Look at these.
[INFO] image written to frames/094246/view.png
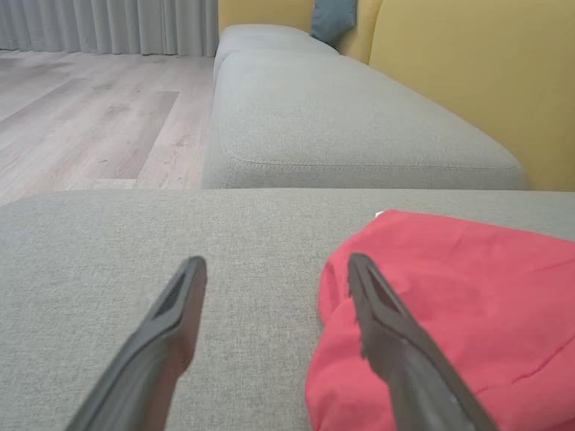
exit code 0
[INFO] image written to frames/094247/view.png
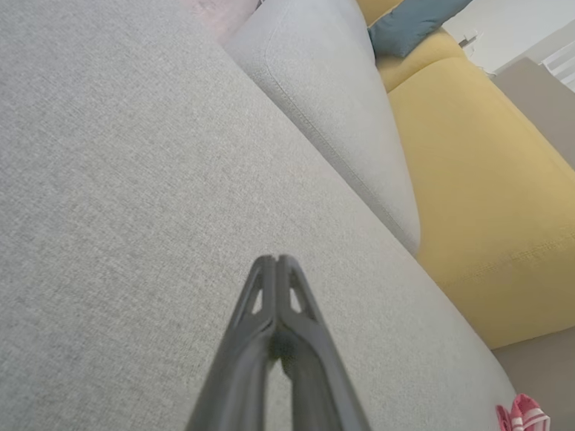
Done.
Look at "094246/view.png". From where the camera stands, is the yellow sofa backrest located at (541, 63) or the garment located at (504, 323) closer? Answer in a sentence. For the yellow sofa backrest located at (541, 63) versus the garment located at (504, 323), closer to the camera is the garment.
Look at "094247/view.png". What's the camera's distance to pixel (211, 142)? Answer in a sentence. The range from the camera to pixel (211, 142) is 11.0 inches.
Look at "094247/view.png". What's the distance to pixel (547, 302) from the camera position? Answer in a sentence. Along the camera's viewing axis, pixel (547, 302) is 30.1 inches out.
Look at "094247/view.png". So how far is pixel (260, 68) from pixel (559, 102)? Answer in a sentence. The distance separating pixel (260, 68) and pixel (559, 102) is roughly 50.7 inches.
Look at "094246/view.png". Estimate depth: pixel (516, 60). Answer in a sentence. The depth at pixel (516, 60) is 29.1 inches.
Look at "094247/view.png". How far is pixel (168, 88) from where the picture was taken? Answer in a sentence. The depth at pixel (168, 88) is 10.9 inches.
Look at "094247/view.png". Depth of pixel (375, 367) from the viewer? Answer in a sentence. The camera sees pixel (375, 367) at a depth of 11.8 inches.
